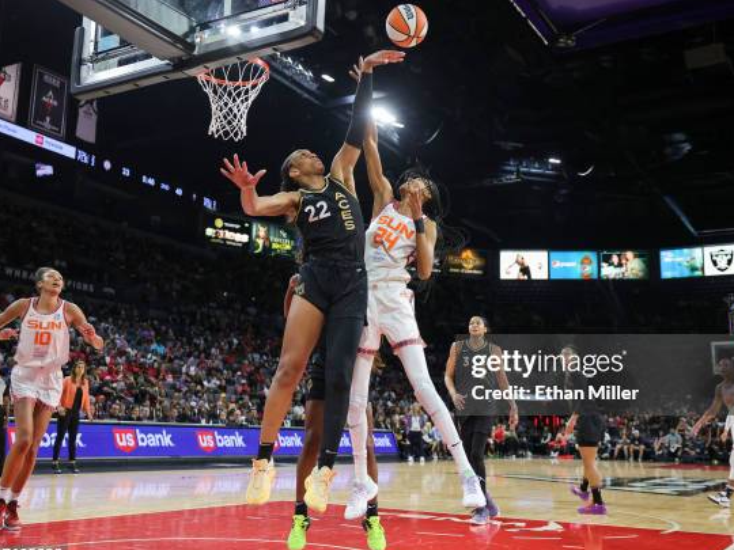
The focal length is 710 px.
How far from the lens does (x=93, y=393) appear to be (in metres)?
16.2

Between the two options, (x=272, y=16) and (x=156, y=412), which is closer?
(x=272, y=16)

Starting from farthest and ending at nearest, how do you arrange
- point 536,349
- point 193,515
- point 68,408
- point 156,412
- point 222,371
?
point 536,349
point 222,371
point 156,412
point 68,408
point 193,515

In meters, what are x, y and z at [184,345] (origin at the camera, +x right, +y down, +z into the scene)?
(-5.95, 2.30, 23.18)

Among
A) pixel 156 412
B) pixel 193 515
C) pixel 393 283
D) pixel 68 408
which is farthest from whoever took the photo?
pixel 156 412

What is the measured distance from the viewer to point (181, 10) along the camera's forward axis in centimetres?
732

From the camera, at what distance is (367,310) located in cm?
472

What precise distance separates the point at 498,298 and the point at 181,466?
2536cm

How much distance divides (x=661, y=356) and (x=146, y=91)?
23.4 meters

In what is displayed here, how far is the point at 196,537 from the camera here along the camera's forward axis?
521cm

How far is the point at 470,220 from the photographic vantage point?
3397 centimetres

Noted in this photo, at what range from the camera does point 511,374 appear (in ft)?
89.0

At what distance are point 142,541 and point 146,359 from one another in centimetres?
1591

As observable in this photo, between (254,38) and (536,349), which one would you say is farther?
(536,349)

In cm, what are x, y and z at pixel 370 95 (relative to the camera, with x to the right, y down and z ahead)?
(2, -118, 464)

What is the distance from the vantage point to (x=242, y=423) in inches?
686

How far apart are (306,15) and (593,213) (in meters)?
30.8

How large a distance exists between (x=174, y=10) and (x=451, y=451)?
17.1ft

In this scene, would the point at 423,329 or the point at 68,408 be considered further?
the point at 423,329

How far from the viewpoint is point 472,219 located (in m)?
34.0

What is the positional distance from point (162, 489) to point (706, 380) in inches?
986

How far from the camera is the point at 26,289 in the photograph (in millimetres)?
21214

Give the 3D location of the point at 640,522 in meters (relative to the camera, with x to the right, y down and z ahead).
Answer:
(2.63, 2.37, 6.74)
